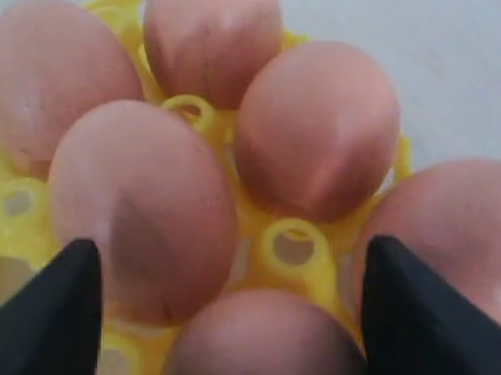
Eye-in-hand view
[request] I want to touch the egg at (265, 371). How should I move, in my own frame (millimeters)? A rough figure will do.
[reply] 5 millimetres right, 6 millimetres down, 17 millimetres back
